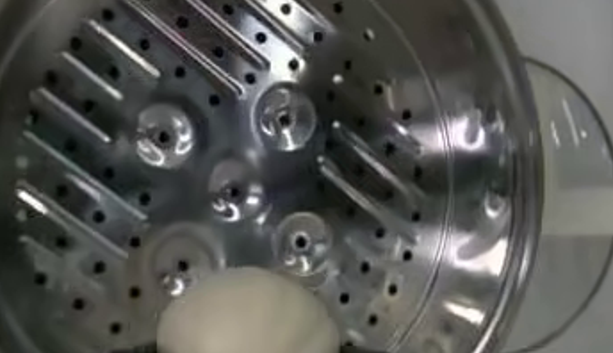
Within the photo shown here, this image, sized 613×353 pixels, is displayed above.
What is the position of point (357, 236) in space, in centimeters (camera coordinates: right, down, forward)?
(3.0, 3.7, 36.5)

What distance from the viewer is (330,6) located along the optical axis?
35.9 cm

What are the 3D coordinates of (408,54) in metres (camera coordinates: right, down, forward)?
(0.061, -0.074, 0.376)

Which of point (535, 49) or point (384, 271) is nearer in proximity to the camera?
point (384, 271)

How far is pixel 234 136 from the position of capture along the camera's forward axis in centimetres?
33.5

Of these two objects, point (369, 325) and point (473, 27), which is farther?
point (369, 325)

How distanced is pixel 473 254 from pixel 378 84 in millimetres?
115

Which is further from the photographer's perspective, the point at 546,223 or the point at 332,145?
the point at 546,223

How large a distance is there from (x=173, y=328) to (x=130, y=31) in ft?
0.557

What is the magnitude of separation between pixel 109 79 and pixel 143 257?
0.325 feet

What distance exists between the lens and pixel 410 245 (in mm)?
378

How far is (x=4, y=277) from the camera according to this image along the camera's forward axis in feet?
0.936

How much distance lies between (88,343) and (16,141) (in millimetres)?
115

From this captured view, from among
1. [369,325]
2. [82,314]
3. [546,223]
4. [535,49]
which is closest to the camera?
[82,314]

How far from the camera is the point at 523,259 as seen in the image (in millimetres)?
321

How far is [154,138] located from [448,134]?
18.1 centimetres

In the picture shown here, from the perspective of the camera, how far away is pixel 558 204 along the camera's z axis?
21.16 inches

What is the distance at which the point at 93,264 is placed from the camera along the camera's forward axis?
0.997 ft

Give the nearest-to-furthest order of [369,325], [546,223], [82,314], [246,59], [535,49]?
1. [82,314]
2. [246,59]
3. [369,325]
4. [546,223]
5. [535,49]

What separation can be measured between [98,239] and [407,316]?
0.642ft

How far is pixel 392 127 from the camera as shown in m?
0.375

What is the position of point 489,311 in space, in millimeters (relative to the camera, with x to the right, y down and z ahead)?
(96, 72, 323)

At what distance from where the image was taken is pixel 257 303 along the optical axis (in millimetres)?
229
